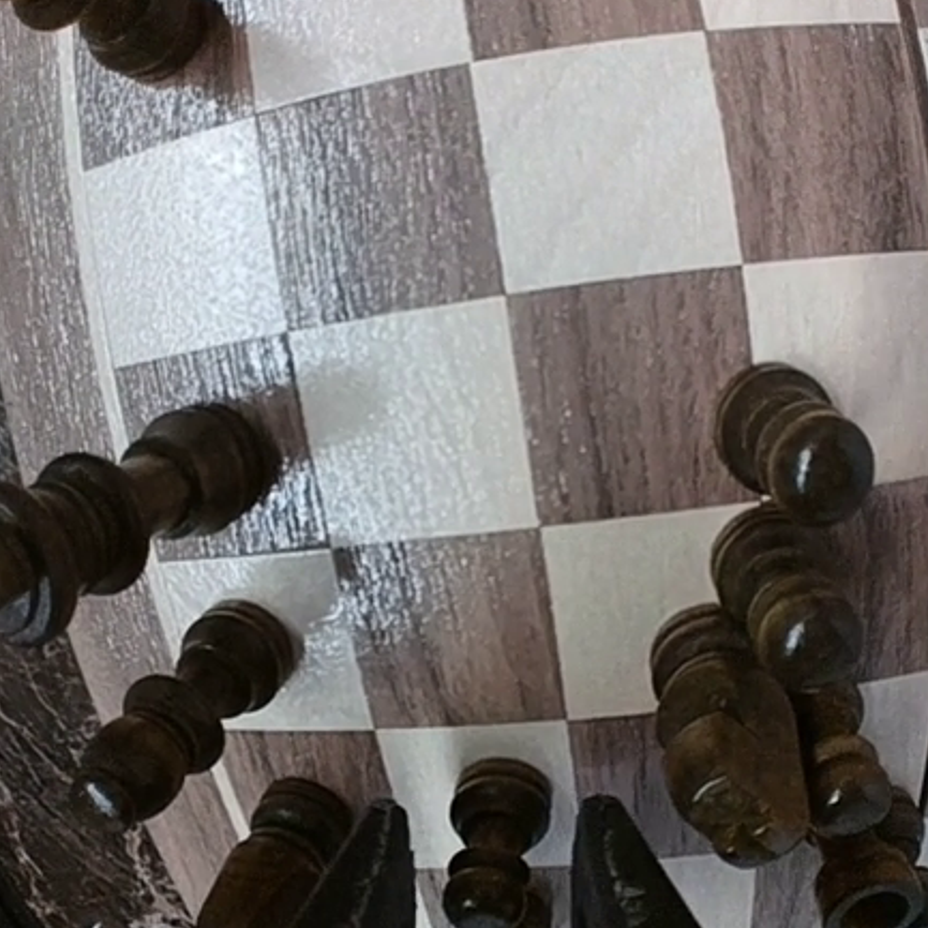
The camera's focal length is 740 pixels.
Prompt: Where do I need to move, side to side and up and down, to be pointing at the dark pawn at (789,446), in millimetres? Answer in JSON. Positive means right and down.
Response: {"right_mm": 28, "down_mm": -60}

